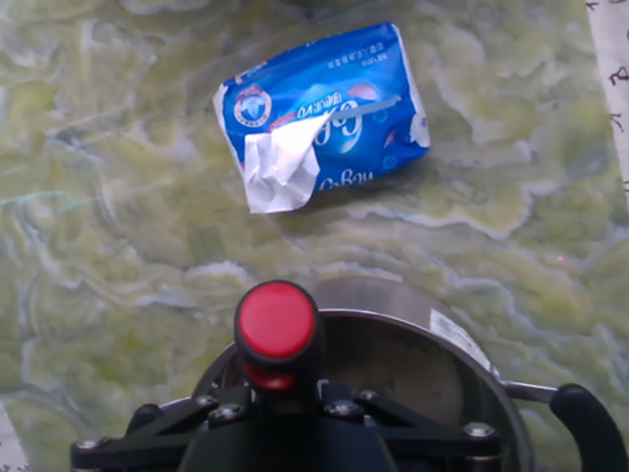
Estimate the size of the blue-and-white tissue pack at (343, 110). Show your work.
Real size ≈ 14.2 cm
Endpoints: (230, 151), (414, 85)
Size in pixels = sqrt((414 - 230)^2 + (151 - 85)^2) = 195 px
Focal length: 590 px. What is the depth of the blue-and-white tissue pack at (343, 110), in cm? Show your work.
Distance from the camera = focal length * real size / size in pixels = 590 * 14.2 / 195 = 43.0 cm
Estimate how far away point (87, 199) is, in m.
0.529
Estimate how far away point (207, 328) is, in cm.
54.0
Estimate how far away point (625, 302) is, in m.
0.460
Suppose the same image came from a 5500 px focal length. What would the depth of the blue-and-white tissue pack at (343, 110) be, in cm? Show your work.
Distance from the camera = focal length * real size / size in pixels = 5500 * 14.2 / 195 = 400.5 cm
